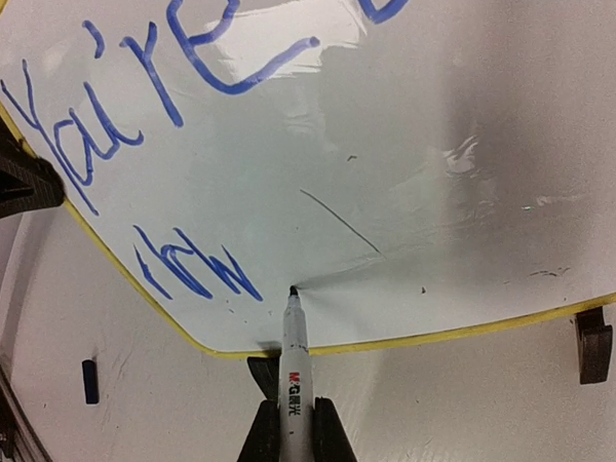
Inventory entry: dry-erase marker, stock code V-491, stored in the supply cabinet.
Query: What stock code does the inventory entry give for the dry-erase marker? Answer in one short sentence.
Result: The stock code is V-491.
Query: Quick check: how far is the surface at (349, 195) from the white marker near (294, 372)?
Result: Roughly 5.7 centimeters.
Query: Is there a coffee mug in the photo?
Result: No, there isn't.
Query: Checking: how far is the white marker near (294, 372) from my camera right now?
Result: Roughly 10.0 centimeters.
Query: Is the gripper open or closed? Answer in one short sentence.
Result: The gripper is closed around a marker.
Query: Please compare the surface at (422, 364) and the surface at (227, 116) and say which is nearer to the camera.
Result: The surface at (227, 116).
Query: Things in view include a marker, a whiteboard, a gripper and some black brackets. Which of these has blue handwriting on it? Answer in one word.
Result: Whiteboard
